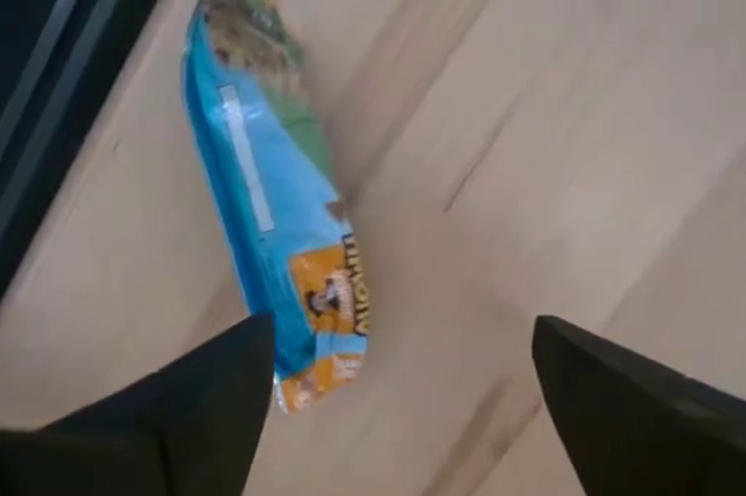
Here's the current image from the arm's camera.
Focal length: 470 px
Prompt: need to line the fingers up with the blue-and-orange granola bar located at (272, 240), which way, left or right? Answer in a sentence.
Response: With respect to the fingers, the blue-and-orange granola bar located at (272, 240) is located on the left.

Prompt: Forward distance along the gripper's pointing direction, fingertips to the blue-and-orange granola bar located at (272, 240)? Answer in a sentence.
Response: The blue-and-orange granola bar located at (272, 240) lies ahead of the gripper tips, along the gripper axis, by 3.3 centimeters.

